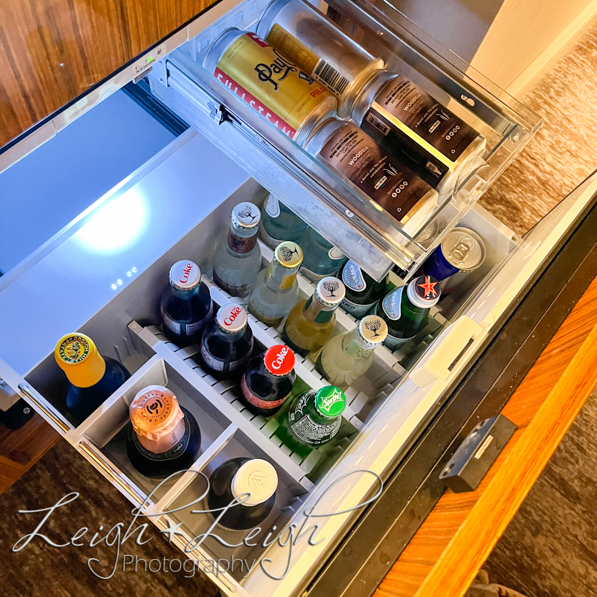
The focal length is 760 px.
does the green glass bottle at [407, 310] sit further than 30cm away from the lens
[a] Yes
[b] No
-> a
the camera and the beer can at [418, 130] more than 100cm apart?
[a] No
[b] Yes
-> a
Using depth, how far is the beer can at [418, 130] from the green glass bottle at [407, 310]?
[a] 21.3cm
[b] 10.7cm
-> a
